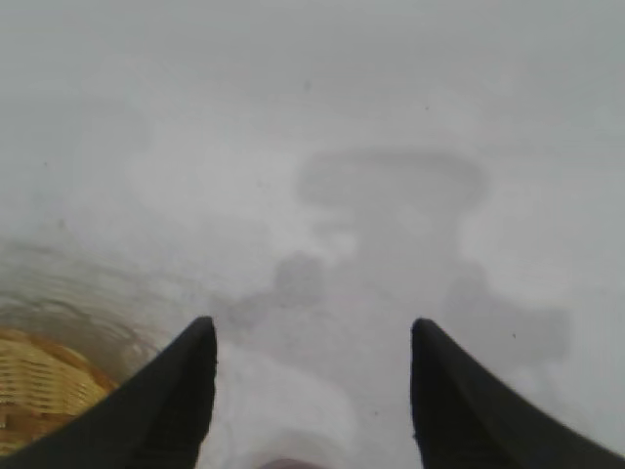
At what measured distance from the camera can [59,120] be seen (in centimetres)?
25.1

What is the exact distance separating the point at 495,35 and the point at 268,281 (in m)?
0.15

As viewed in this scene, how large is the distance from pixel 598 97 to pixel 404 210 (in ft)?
0.30

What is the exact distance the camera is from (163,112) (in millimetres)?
242

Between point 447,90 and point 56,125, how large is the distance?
190mm

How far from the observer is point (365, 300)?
0.743 ft

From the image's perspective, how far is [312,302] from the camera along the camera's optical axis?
230 millimetres

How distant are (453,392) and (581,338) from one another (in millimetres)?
149

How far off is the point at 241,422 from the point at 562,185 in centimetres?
17.8

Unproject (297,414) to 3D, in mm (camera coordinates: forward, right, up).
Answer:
(232, -8, -88)

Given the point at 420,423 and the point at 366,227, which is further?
the point at 366,227

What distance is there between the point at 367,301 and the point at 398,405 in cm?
4.8

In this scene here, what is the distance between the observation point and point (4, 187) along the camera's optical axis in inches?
10.09

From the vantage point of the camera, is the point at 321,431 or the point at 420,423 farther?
the point at 321,431

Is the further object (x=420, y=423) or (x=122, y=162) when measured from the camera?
(x=122, y=162)

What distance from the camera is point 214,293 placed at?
0.24 metres

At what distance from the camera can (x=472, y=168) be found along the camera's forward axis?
0.22 meters

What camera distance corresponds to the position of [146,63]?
0.801 feet

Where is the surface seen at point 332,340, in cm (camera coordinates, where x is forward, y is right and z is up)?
(22.9, 0.8, -5.3)

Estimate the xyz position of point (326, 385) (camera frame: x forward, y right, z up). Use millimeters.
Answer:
(229, 5, -74)

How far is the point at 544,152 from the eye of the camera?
21.4 cm
